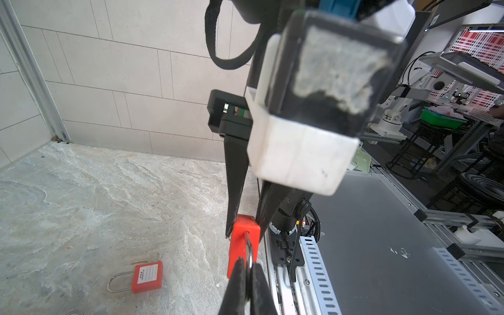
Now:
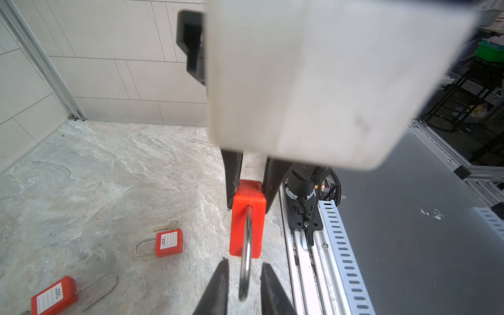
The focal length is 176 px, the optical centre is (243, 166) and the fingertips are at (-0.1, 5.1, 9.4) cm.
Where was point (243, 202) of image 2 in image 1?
[242, 229]
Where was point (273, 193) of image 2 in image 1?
[264, 221]
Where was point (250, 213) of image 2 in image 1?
[248, 237]
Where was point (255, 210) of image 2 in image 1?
[251, 235]
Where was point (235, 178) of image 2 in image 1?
[236, 208]
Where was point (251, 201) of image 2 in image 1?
[248, 228]
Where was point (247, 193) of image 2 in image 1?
[244, 222]
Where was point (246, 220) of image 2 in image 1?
[245, 242]
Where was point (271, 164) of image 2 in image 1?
[267, 196]
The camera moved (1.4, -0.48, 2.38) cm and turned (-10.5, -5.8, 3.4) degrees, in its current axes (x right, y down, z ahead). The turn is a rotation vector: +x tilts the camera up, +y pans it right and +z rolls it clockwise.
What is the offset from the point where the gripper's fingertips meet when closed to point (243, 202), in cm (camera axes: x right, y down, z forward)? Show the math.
Match in image 1: (242, 229)
Lens distortion: small
With the camera's turn undone = (242, 229) rotated by (10.5, 5.8, -3.4) degrees = (262, 194)
Shift in x = 262 - 243 = 19 px
Pixels from centre = 262 - 243 = 19 px
Depth = (focal length * move right - pixels from centre * move ahead) / shift = (176 * 1.4 - 19 * 2.38) / 19 = (246.4 - 45.22) / 19 = 201.18 / 19 = 10.6 cm
Right of the camera ~ 0.0 cm
Down from the camera ~ 2.0 cm
From the fingertips = (right, down, depth) - fingertips = (0.0, 2.0, 10.6) - (-0.1, 5.1, 9.4) = (0.1, -3.1, 1.2) cm
Between the fingers? no
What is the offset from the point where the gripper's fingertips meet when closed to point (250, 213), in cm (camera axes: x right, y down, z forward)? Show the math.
Match in image 1: (248, 237)
Lens distortion: small
With the camera's turn undone = (248, 237) rotated by (10.5, 5.8, -3.4) degrees = (268, 201)
Shift in x = 268 - 250 = 18 px
Pixels from centre = 268 - 243 = 25 px
Depth = (focal length * move right - pixels from centre * move ahead) / shift = (176 * 1.4 - 25 * 2.38) / 18 = (246.4 - 59.5) / 18 = 186.9 / 18 = 10.4 cm
Right of the camera ~ 0.4 cm
Down from the camera ~ 2.5 cm
From the fingertips = (right, down, depth) - fingertips = (0.4, 2.5, 10.4) - (-0.1, 5.1, 9.4) = (0.5, -2.6, 1.0) cm
Between the fingers? no
